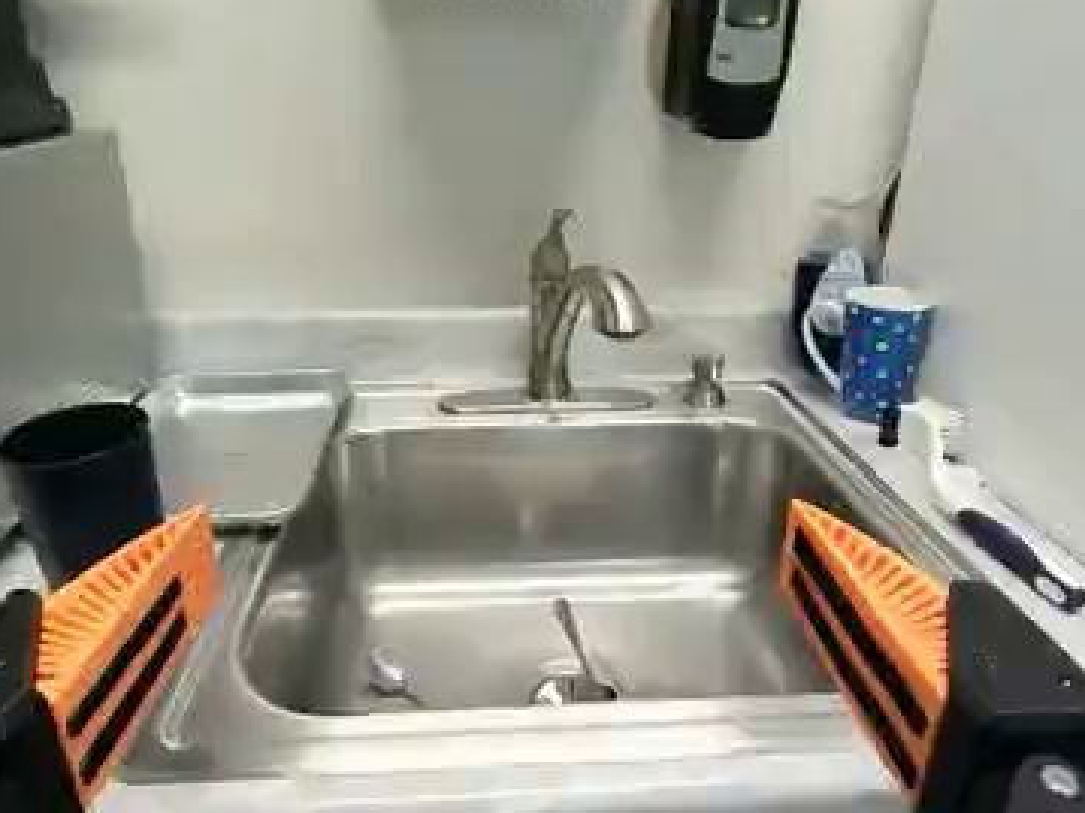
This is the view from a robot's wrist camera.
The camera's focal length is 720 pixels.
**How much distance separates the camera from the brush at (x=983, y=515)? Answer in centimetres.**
About 62.4 cm.

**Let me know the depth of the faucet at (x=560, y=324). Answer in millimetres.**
About 799 mm.

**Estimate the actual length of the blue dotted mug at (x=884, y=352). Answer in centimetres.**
About 15.5 cm.

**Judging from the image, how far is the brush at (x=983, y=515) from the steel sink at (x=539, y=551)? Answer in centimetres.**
About 46.2 cm.

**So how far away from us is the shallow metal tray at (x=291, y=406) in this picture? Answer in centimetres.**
About 87.2 cm.

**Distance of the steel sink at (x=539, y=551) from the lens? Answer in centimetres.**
About 88.2 cm.

